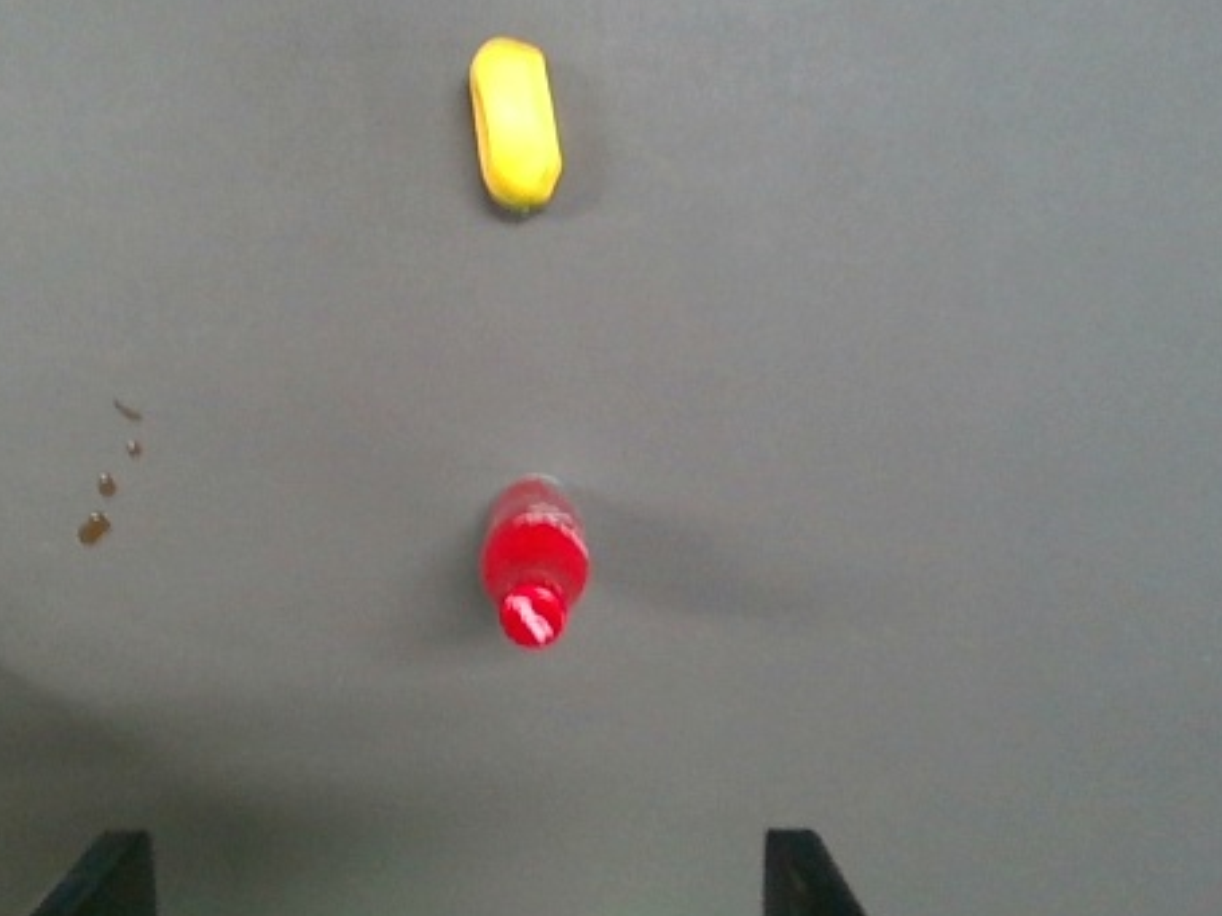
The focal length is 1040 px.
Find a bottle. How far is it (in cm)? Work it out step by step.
Location: (533, 549)
Edge pixels: (482, 548), (586, 574)
Size in the image = sqrt((586 - 482)**2 + (574 - 548)**2) = 107 px
Actual size ~ 5.1 cm
Distance = focal length * actual size / size in the image = 1040 * 5.1 / 107 = 49.6 cm
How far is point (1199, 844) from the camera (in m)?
0.64
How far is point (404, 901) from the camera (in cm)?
65.3
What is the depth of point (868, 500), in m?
0.60
